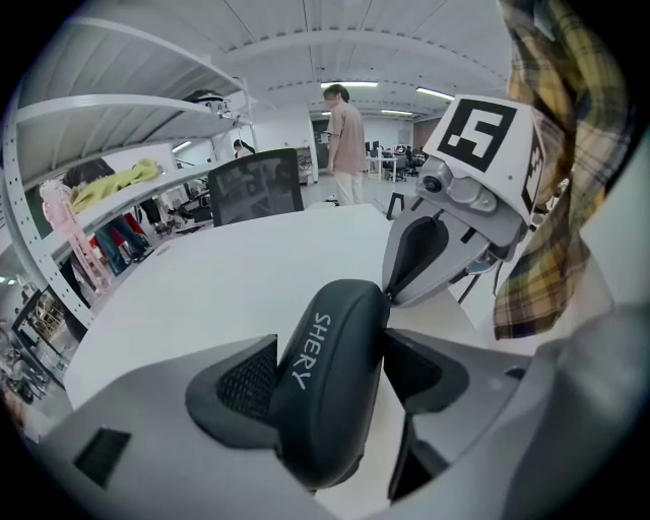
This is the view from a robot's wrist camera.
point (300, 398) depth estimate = 7.4cm.
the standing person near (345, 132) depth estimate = 124.9cm.
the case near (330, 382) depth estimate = 8.0cm.
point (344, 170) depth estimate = 143.5cm.
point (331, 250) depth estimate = 28.0cm.
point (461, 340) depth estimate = 12.2cm.
